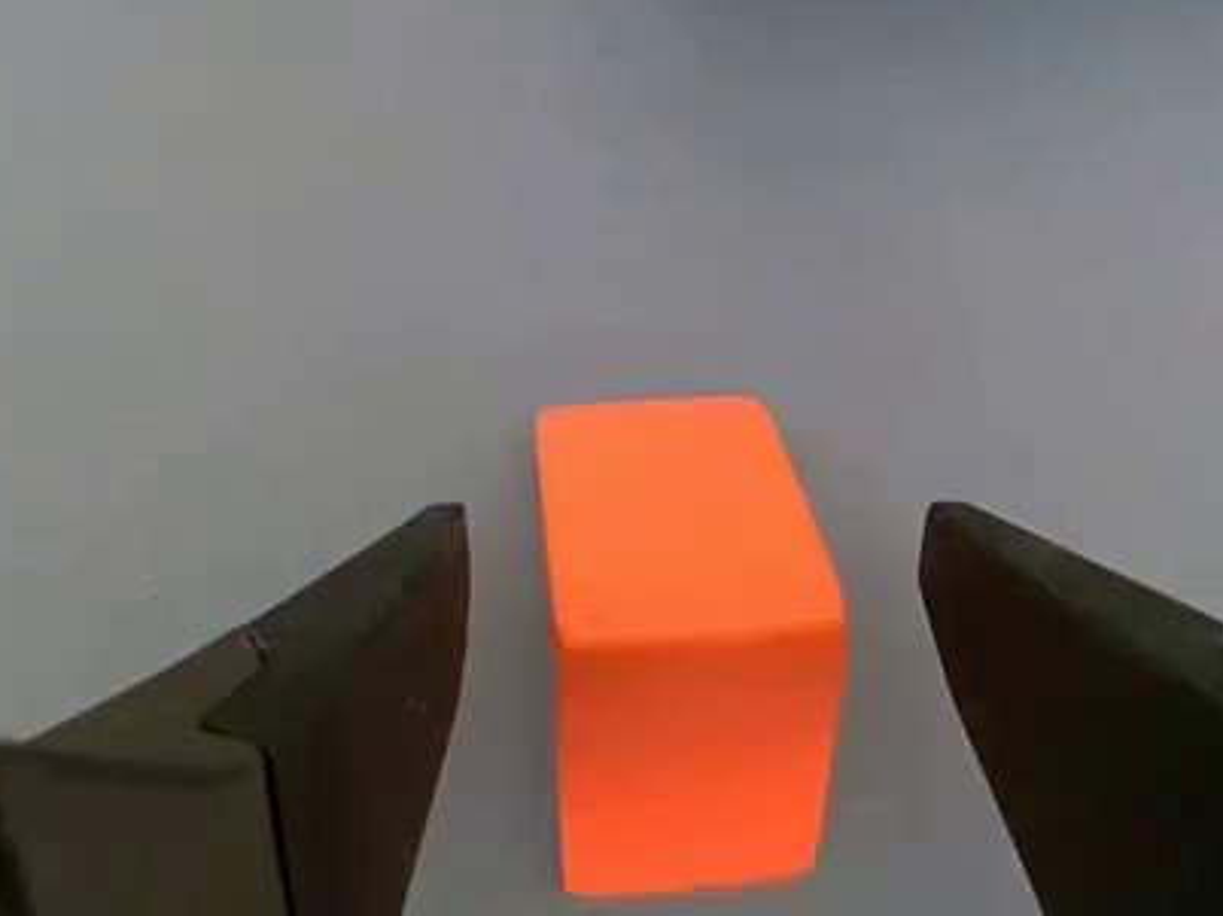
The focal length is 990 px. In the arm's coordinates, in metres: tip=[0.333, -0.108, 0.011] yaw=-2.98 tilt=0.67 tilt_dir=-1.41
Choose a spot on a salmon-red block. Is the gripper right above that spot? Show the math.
Salmon-red block: at (682, 619)
Where the gripper would land: (696, 539)
Error right in the image ≈ -0.002 m
Error up in the image ≈ -0.009 m
Image right, in the arm's axes = (cos(yaw), sin(yaw)) = (cos(-2.98), sin(-2.98)) = (-0.987, -0.161)
Image up, in the arm's axes = (-sin(yaw), cos(yaw)) = (0.161, -0.987)
Move = error right × image right + error up × image up = -0.002 × (-0.987, -0.161) + (-0.009) × (0.161, -0.987) = (0.001, 0.009) m
New position = tip + move = (0.333, -0.108) + (0.001, 0.009) = (0.334, -0.099) m
Length of the move = √(0.001² + 0.009²) = 0.009 m
Lined up (within 0.02 m)? 0.009 < 0.02, so yes
